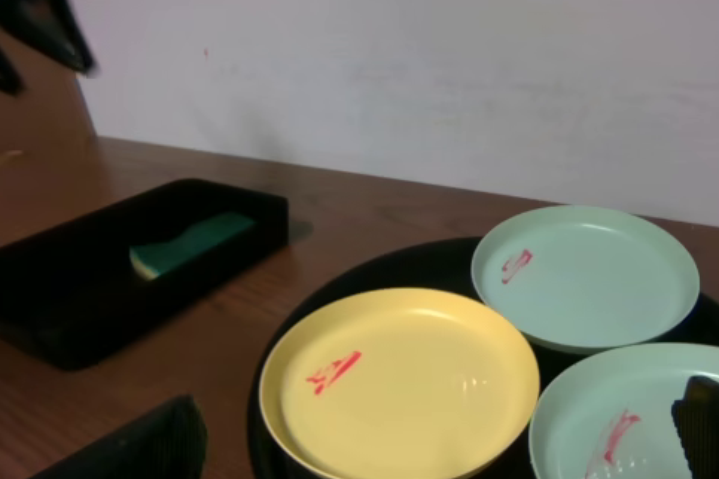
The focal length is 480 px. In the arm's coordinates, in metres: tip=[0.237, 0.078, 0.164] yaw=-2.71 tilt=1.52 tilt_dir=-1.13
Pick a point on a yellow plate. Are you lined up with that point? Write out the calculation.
Yellow plate: at (401, 386)
Where the gripper would land if it went straight down: below the picture
Error right in the picture ≈ -0.023 m
Error up in the picture ≈ 0.187 m
Picture right, in the arm's axes = (cos(yaw), sin(yaw)) = (cos(-2.71), sin(-2.71)) = (-0.908, -0.418)
Picture up, in the arm's axes = (-sin(yaw), cos(yaw)) = (0.418, -0.908)
Move = error right × picture right + error up × picture up = -0.023 × (-0.908, -0.418) + 0.187 × (0.418, -0.908) = (0.099, -0.160) m
New position = tip + move = (0.237, 0.078) + (0.099, -0.160) = (0.336, -0.082) m
Length of the move = √(0.099² + (-0.160)²) = 0.188 m
Lined up (within 0.02 m)? 0.188 ≥ 0.02, so no
